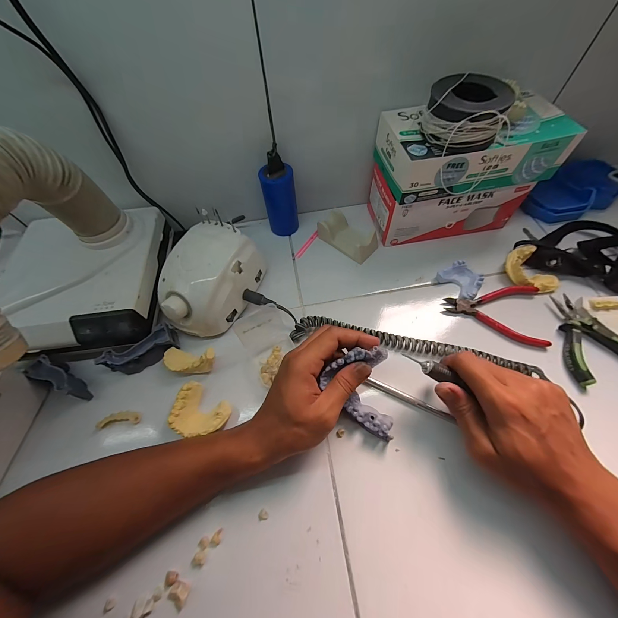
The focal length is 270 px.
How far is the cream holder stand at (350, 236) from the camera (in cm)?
42.2
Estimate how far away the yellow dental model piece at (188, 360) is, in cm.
32.9
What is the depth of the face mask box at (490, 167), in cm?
34.5
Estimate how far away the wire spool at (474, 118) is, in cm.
29.8
